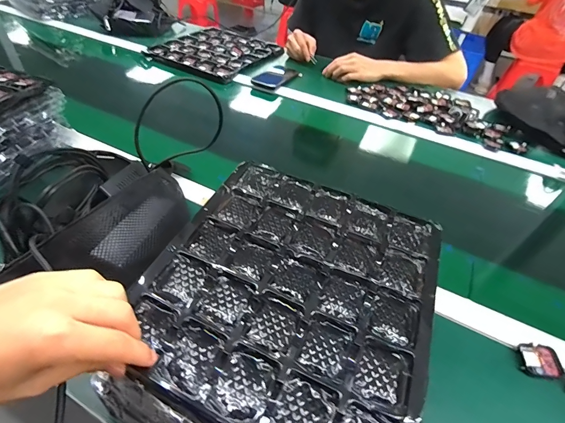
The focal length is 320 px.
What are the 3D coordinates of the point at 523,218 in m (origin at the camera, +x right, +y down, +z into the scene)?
(0.599, 0.017, 0.830)

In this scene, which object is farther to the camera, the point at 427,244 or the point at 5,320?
the point at 427,244

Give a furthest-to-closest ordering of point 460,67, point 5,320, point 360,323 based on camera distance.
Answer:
point 460,67 → point 360,323 → point 5,320

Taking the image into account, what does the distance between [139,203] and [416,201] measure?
0.932m

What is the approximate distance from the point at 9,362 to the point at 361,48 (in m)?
1.254

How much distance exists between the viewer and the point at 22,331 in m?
0.176

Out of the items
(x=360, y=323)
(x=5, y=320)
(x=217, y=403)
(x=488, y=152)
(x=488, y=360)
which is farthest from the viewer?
(x=488, y=152)

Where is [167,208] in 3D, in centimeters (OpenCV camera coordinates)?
(-16.5, -0.4, 44.7)

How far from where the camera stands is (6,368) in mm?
174

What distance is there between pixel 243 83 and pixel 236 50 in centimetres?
18.0

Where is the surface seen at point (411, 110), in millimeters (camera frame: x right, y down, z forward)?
(320, -253, 821)

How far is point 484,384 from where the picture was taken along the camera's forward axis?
396mm

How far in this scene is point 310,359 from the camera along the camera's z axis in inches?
10.89

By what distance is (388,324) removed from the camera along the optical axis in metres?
0.304

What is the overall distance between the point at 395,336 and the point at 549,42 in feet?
8.932

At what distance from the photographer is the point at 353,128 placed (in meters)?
1.264

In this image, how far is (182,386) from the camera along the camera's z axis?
250mm

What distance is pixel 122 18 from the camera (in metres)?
0.999

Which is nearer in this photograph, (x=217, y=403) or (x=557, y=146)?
(x=217, y=403)

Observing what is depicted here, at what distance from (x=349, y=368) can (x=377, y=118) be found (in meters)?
0.666

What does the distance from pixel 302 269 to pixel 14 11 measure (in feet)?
4.766

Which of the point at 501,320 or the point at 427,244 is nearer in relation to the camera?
the point at 427,244

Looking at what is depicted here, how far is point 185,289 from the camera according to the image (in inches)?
12.10
